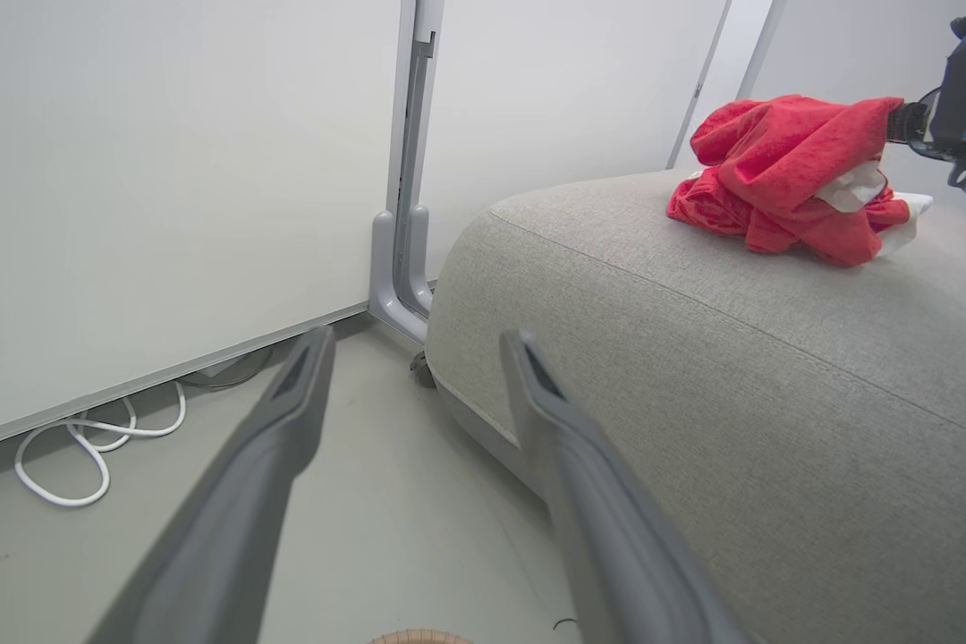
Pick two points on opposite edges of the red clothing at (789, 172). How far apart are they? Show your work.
Physical size ≈ 12.3 cm
Edges: (787, 248), (792, 95)
Apparent size = √((792 − 787)² + (248 − 95)²) = 153 px
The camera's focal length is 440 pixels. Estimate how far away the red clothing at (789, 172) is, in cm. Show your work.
Depth = focal length × physical size ÷ apparent size = 440 × 12.3 ÷ 153 = 35.4 cm
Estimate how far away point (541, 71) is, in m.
0.80
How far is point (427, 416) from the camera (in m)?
0.66
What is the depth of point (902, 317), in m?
0.29
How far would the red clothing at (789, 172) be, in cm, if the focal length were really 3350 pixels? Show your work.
Depth = focal length × physical size ÷ apparent size = 3350 × 12.3 ÷ 153 = 269.3 cm
